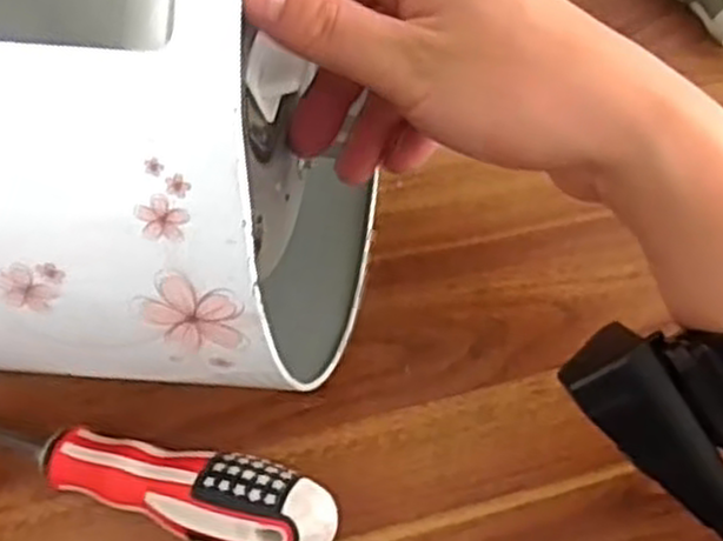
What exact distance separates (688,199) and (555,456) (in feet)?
0.489

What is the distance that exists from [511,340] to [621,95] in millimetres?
151

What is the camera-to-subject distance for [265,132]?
303 mm

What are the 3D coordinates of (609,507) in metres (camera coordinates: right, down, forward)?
(0.100, 0.096, 0.340)

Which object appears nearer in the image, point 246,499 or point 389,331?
point 246,499

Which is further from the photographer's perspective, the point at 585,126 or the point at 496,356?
the point at 496,356

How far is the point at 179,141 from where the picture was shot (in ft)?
0.699

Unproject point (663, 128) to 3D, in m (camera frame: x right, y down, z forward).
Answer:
(0.086, -0.040, 0.239)

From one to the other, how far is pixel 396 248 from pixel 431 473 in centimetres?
10.2

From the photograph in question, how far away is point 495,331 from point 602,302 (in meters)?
0.049

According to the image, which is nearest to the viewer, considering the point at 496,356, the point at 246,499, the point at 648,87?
the point at 648,87

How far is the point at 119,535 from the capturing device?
1.195 ft

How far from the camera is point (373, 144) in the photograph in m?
0.333

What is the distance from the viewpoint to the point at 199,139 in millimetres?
212

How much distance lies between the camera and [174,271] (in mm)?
231

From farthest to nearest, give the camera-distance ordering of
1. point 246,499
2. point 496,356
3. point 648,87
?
point 496,356
point 246,499
point 648,87

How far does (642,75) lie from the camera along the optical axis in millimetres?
244

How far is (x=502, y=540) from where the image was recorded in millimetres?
341

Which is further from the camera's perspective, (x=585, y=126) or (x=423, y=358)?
(x=423, y=358)

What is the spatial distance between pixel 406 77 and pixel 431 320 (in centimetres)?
14.1

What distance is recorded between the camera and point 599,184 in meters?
0.264

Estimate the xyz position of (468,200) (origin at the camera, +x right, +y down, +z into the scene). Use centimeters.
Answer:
(5.0, -3.2, 40.1)

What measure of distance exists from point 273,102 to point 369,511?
0.165 m
